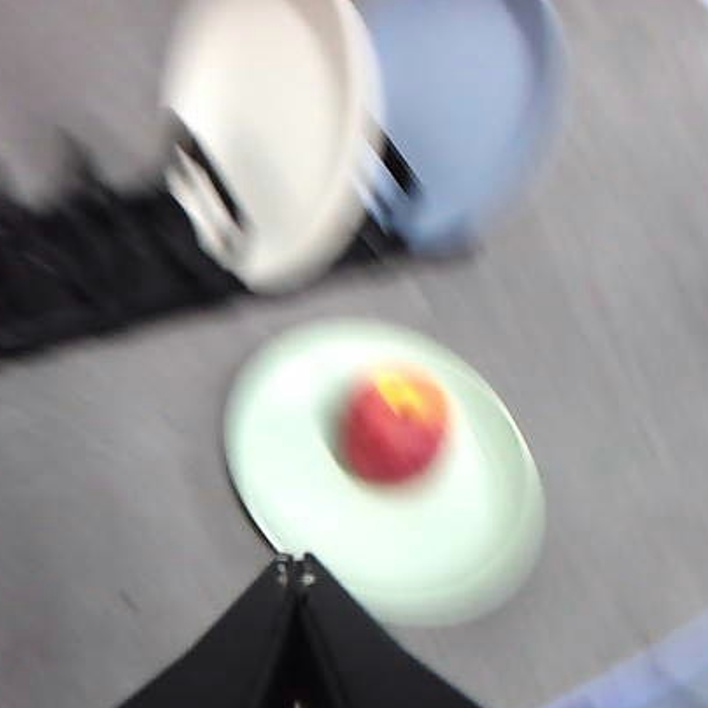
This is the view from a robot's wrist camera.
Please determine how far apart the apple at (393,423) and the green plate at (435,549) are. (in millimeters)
86 mm
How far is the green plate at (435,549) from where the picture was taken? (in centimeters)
50.2 cm
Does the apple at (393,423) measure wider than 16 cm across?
nope
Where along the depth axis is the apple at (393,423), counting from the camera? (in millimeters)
488 mm
